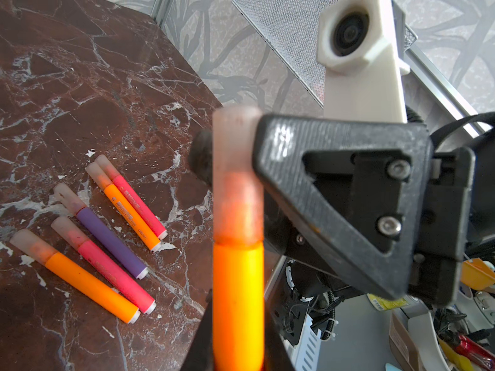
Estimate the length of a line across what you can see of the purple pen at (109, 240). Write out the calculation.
Physical size ≈ 13.5 cm
Opposite edges: (55, 185), (144, 276)
Apparent size = √((144 - 55)² + (276 - 185)²) = 127 px
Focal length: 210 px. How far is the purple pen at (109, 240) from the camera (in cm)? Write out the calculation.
Depth = focal length × physical size / apparent size = 210 × 13.5 / 127 = 22.3 cm
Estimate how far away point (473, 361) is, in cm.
50.9
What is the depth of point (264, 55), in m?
0.597
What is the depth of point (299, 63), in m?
0.549
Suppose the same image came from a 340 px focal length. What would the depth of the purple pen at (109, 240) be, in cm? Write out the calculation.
Depth = focal length × physical size / apparent size = 340 × 13.5 / 127 = 36.1 cm
